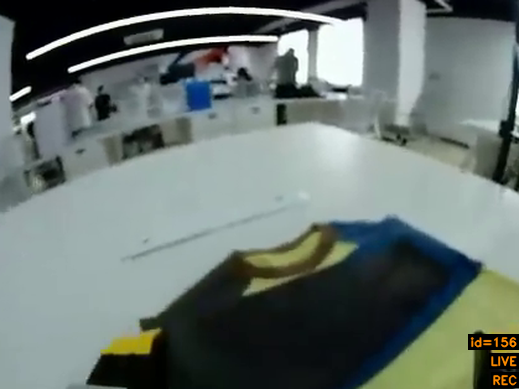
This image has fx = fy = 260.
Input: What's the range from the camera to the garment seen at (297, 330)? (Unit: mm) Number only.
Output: 198
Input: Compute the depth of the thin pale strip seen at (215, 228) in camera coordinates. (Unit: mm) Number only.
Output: 374
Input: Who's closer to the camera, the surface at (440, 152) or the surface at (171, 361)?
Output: surface at (171, 361)
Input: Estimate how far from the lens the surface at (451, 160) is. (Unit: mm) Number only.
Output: 2736
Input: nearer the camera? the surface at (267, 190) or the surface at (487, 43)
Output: surface at (267, 190)
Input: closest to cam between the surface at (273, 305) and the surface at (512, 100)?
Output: surface at (273, 305)
